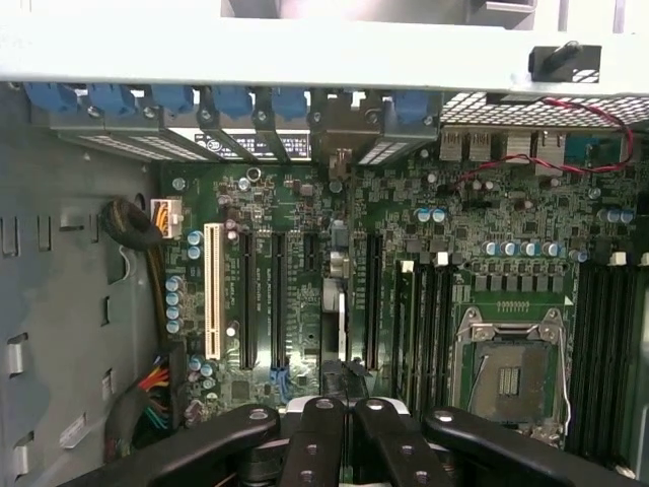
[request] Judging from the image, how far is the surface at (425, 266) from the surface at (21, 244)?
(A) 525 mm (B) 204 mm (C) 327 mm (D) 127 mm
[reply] (B) 204 mm
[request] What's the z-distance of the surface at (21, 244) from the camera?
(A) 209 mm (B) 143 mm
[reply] (B) 143 mm
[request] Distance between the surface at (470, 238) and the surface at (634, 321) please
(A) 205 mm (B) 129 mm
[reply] (B) 129 mm
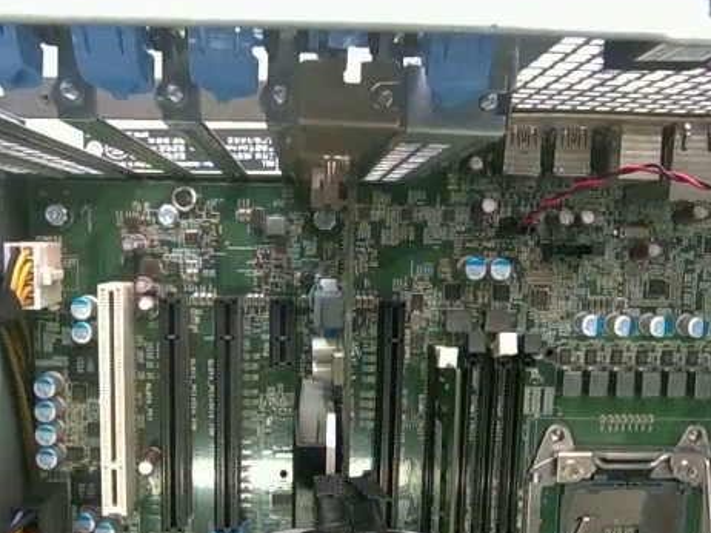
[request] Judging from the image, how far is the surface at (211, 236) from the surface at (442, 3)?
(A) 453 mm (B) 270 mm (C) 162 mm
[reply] (C) 162 mm
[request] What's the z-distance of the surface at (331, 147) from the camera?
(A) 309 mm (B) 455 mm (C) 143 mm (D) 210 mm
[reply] (C) 143 mm
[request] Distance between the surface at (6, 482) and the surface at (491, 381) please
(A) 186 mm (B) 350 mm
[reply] (A) 186 mm
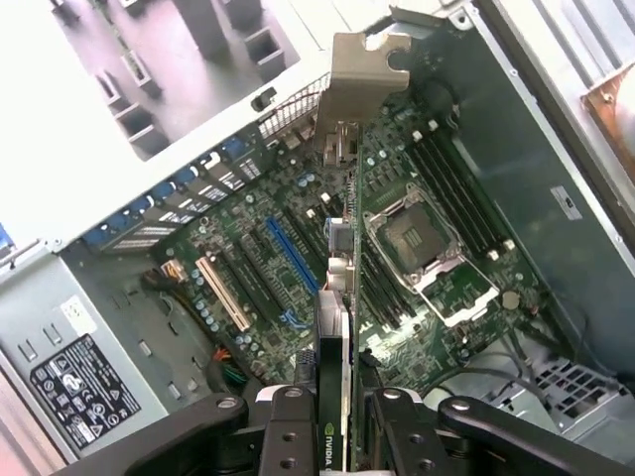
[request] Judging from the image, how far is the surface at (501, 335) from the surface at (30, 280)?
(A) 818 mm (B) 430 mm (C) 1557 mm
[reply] (B) 430 mm
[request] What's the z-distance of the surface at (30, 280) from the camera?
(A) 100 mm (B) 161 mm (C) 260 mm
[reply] (C) 260 mm
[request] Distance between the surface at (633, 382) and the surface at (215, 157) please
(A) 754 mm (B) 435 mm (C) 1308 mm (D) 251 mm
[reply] (B) 435 mm
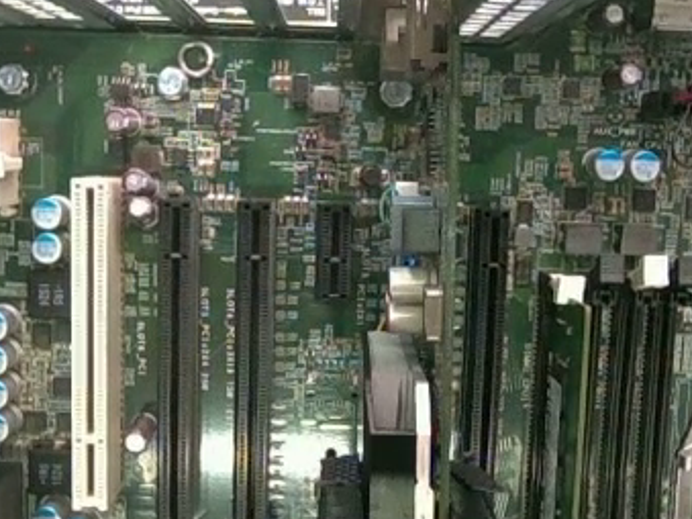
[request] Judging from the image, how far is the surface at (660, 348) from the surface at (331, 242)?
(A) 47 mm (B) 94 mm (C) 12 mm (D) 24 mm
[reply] (B) 94 mm
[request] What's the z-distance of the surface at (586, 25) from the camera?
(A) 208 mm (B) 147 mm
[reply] (A) 208 mm
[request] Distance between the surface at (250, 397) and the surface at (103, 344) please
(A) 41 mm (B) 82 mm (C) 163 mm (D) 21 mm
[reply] (A) 41 mm
